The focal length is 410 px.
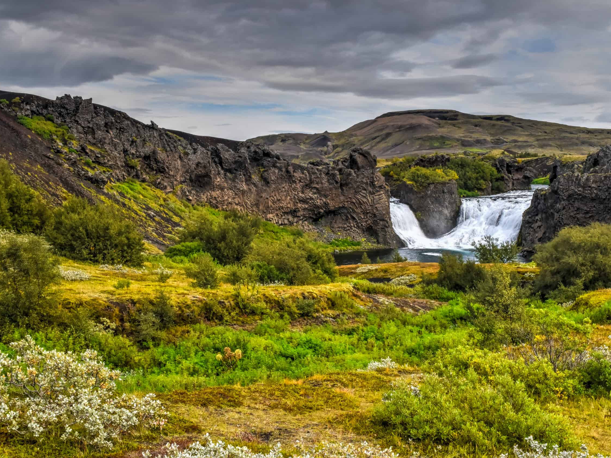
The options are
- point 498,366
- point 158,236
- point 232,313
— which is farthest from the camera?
point 158,236

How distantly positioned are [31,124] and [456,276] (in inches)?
2016

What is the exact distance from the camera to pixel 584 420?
23.4ft

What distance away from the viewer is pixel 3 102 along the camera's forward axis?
50.9 meters

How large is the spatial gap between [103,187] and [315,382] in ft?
151

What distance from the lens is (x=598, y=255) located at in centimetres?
2516

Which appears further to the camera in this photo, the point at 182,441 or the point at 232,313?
the point at 232,313

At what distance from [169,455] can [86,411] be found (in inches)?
47.2

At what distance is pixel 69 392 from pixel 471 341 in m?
9.93

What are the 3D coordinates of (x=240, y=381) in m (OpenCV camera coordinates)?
(-1.43, 3.34, 8.97)

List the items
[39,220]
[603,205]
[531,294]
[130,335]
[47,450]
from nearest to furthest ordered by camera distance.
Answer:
[47,450], [130,335], [39,220], [531,294], [603,205]

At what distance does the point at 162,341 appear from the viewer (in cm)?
1157

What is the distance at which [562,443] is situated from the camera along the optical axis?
5539 millimetres

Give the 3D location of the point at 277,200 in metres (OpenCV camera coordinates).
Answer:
(-5.46, -5.41, 78.92)

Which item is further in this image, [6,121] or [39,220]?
[6,121]

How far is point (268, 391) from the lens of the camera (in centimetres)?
803

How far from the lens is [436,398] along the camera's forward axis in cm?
628

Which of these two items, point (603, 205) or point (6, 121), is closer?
point (6, 121)

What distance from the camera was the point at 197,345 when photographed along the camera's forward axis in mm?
11645

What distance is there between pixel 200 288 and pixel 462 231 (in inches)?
2853

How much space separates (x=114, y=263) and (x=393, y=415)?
59.0 feet

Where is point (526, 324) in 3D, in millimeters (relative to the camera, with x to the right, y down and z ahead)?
(5609, 2438, 10410)

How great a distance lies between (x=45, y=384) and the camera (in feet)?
16.6
